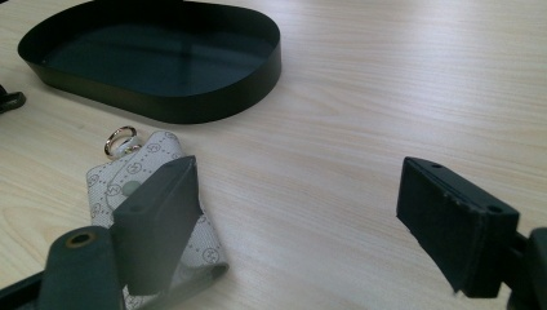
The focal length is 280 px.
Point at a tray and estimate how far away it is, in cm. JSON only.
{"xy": [194, 97], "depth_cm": 21.3}
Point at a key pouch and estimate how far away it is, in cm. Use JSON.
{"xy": [121, 187], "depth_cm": 16.1}
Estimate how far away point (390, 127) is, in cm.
21.3
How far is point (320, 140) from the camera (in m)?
0.210
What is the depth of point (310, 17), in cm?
33.9
